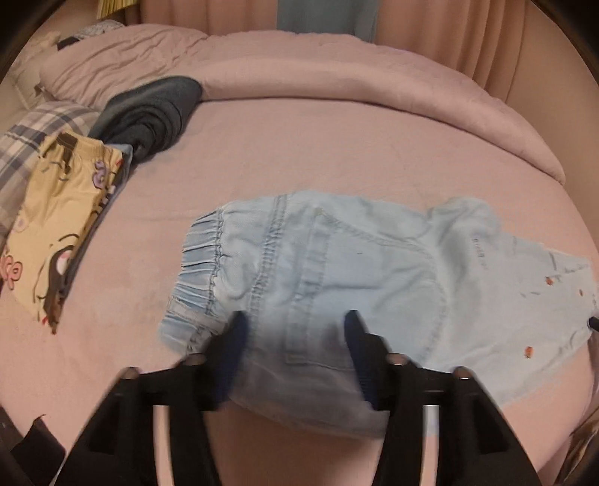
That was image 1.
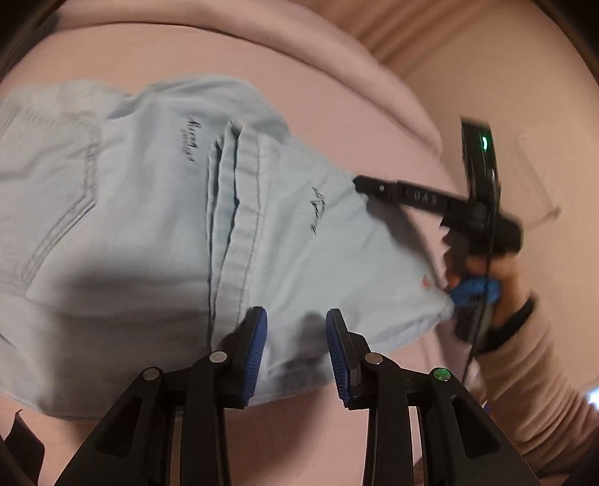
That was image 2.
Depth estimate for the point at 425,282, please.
Around 21.5 cm.
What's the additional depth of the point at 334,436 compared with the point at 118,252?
My estimate is 2.4 cm.
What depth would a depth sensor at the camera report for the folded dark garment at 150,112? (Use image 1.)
It's 24.4 cm away.
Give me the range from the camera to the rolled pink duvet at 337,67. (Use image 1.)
Somewhere near 35.6 cm.
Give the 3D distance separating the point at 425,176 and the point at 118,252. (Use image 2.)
Approximately 51.7 cm.
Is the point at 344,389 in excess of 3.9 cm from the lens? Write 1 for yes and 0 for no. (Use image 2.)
1
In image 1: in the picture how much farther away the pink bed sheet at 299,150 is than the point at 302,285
It's 13.3 cm deeper.
